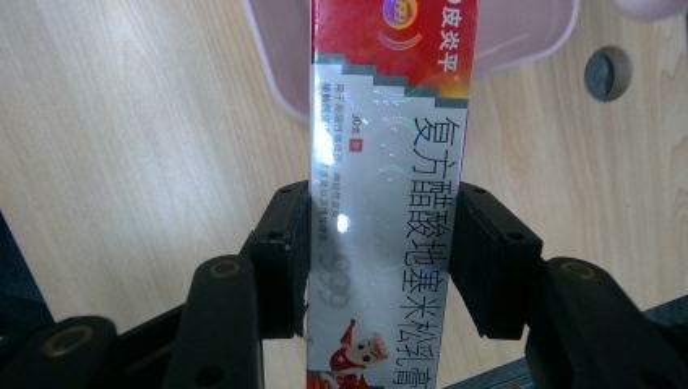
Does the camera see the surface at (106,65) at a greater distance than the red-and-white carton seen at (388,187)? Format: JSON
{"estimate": true}
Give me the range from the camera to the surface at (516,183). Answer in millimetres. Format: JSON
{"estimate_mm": 325}
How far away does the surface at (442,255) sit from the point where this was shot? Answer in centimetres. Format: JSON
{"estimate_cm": 8.5}
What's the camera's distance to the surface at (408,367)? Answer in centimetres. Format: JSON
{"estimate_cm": 9.1}
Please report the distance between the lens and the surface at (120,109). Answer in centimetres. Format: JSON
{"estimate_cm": 26.3}
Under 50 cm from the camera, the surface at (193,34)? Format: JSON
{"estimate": true}
